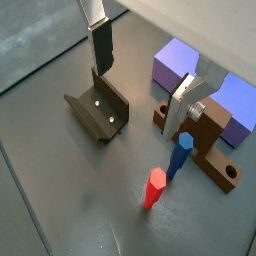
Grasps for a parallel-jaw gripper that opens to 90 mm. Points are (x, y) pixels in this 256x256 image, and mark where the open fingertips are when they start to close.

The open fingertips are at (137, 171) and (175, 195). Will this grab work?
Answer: Yes

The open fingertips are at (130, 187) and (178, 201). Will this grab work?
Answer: Yes

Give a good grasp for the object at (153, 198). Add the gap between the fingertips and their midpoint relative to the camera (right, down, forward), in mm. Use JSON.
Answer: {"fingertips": [[140, 178], [168, 199]], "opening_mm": 44, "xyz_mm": [41, 65, 222]}

